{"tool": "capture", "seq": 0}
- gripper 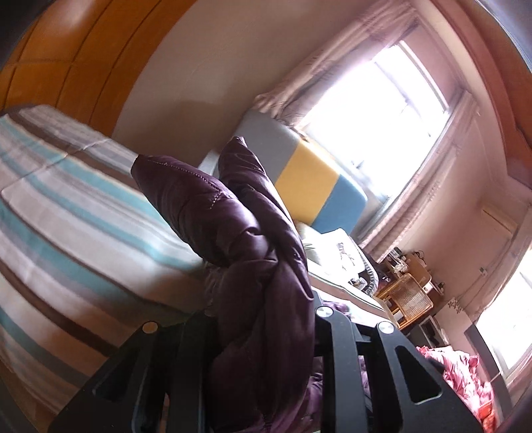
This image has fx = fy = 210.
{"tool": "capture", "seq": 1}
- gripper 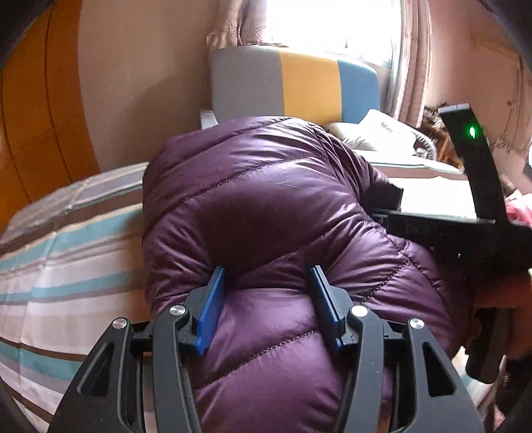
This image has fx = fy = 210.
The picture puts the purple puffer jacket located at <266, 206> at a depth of 0.12 meters.
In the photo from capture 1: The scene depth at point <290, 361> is 0.07 meters.
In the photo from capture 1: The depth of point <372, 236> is 0.12 meters.
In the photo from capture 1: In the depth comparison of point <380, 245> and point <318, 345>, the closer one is point <318, 345>.
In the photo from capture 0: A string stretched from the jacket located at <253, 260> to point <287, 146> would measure 1.19 meters.
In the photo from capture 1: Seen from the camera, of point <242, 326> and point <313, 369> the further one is point <242, 326>.
